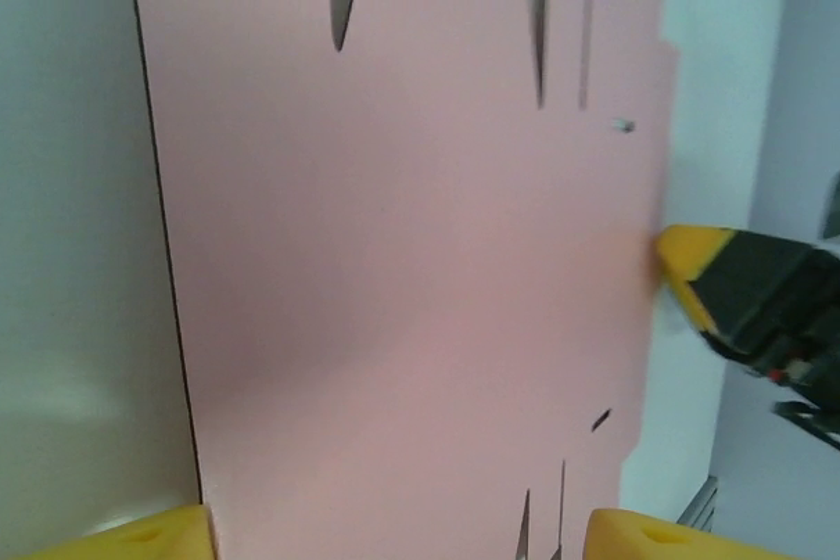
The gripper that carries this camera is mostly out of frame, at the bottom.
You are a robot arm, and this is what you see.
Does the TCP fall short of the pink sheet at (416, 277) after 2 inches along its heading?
yes
